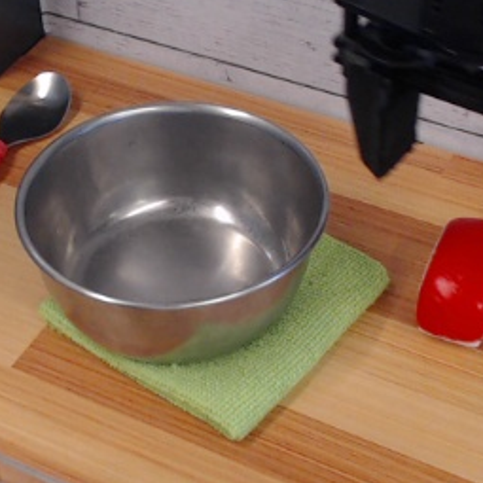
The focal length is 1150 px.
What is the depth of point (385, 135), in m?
0.41
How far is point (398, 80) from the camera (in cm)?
39.4
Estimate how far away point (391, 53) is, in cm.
39.1
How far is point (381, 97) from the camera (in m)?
0.39
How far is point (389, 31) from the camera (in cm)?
38.8
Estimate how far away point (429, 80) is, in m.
0.39
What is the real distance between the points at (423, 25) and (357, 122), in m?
0.05
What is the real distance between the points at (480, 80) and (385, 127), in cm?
4.1
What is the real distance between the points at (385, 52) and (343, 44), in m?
0.02
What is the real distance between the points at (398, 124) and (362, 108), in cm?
2.1
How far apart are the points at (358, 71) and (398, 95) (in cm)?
2.6
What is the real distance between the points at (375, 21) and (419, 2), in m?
0.02
